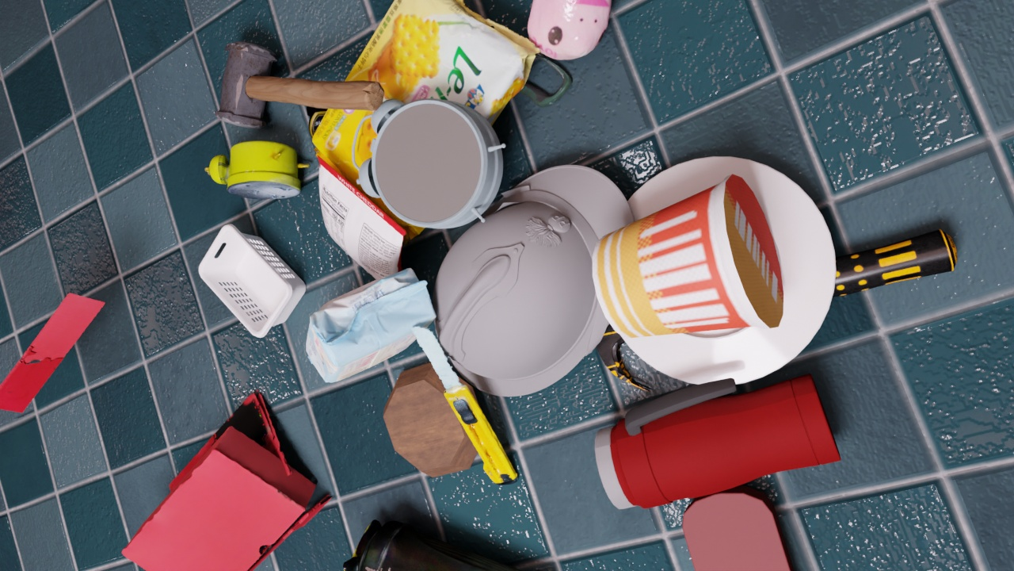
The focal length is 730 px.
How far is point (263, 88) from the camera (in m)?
0.759
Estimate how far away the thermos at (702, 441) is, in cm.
65.1
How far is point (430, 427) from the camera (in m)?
0.787
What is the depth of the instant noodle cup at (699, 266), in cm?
60.5
